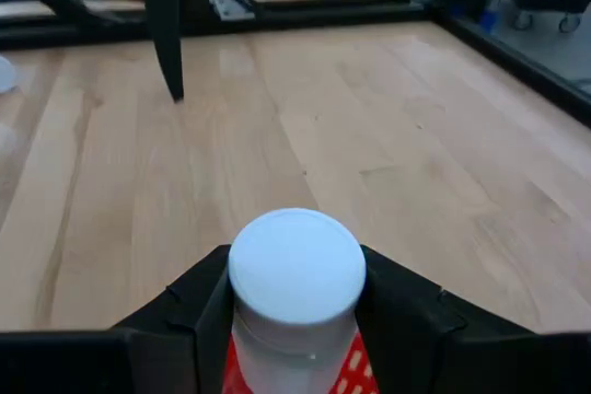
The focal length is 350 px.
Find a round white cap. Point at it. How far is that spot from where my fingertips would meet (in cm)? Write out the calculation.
Where the fingertips would meet: pixel (290, 260), depth ≈ 10.9 cm
Round white cap: pixel (296, 255), depth ≈ 9.2 cm
Forward = object depth − fingertip depth = 9.2 − 10.9 = -1.7 cm
Right of the fingertips ≈ 0.0 cm
Down from the fingertips ≈ -0.4 cm
Total distance = √(forward² + right² + down²) = √((-1.7)² + 0.0² + (-0.4)²) = 1.7 cm
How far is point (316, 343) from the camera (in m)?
0.087
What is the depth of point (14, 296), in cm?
22.2
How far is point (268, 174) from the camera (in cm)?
30.2
